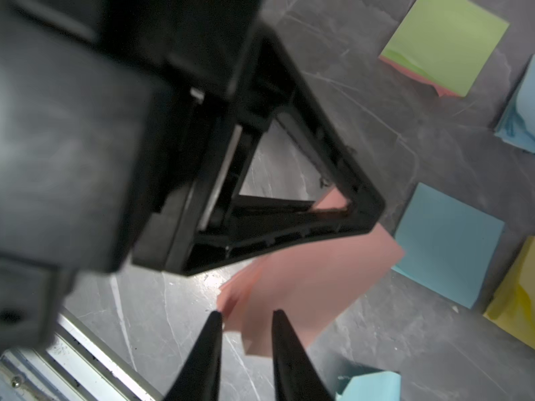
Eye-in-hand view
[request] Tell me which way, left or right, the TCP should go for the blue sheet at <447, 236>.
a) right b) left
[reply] a
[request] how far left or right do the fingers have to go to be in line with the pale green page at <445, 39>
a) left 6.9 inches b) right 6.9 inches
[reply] b
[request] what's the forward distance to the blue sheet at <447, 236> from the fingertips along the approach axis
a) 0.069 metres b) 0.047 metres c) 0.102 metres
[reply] c
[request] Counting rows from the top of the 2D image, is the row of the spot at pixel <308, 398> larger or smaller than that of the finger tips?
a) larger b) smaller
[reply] a
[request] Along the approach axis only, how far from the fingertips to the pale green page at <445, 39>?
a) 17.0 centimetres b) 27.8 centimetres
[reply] a
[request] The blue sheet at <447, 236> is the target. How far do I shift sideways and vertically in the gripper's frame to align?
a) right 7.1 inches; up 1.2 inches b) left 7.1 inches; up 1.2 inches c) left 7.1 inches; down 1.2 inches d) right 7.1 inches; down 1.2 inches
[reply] d
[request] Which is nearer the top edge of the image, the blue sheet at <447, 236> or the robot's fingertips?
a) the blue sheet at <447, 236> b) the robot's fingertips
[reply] a
